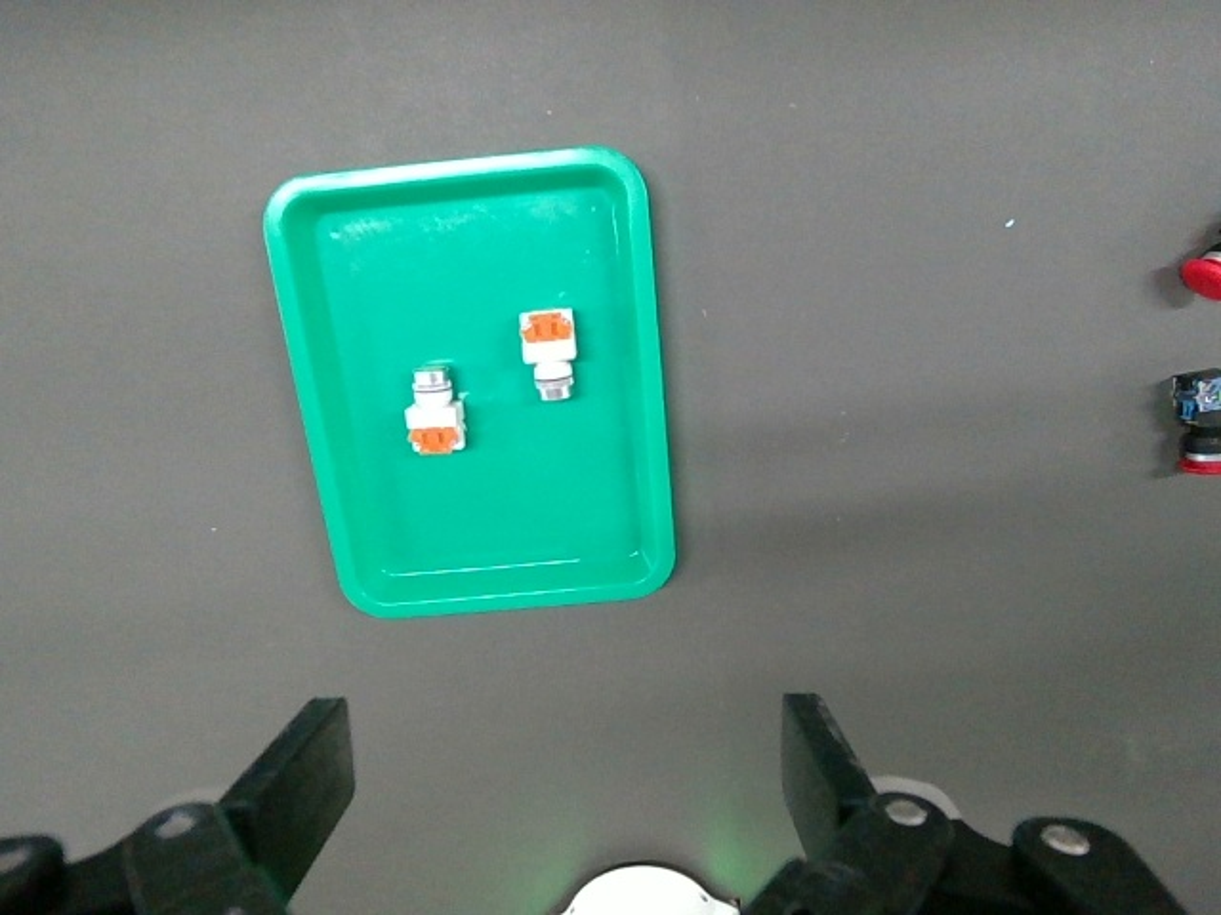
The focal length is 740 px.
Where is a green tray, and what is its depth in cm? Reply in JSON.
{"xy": [409, 267], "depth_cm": 53.4}
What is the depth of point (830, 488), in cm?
58.4
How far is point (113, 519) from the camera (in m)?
0.59
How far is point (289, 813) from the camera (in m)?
0.12
